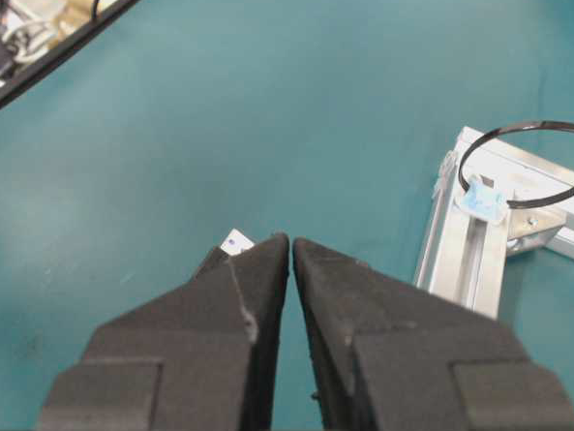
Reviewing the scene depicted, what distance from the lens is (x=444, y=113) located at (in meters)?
0.35

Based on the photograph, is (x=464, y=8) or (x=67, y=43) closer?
(x=67, y=43)

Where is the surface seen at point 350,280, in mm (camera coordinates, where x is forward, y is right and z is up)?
(106, 11, -11)

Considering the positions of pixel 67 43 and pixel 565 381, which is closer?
pixel 565 381

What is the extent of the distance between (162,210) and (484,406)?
0.21 m

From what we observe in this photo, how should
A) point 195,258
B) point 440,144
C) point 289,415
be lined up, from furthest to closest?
1. point 440,144
2. point 195,258
3. point 289,415

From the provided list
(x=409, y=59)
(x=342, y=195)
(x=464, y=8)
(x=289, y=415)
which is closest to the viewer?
(x=289, y=415)

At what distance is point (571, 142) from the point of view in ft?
1.20

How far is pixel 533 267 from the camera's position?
300 millimetres

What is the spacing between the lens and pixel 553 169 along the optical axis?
30.4 centimetres

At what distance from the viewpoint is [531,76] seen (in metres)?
0.40

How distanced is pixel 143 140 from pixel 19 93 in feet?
0.20

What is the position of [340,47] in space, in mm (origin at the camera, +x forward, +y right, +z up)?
(370, 31, 98)

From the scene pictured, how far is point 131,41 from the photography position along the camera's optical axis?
330mm

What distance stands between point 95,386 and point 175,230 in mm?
197

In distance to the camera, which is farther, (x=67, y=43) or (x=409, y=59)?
(x=409, y=59)

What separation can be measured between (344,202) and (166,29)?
0.460 ft

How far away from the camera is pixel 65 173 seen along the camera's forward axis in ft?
0.88

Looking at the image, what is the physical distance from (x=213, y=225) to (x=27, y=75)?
0.384ft

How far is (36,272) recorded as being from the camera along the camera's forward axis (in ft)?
0.78

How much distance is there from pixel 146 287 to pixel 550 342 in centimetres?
17.5

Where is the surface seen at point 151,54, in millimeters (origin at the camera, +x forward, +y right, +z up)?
(327, -70, 83)

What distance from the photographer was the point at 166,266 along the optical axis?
0.826 feet
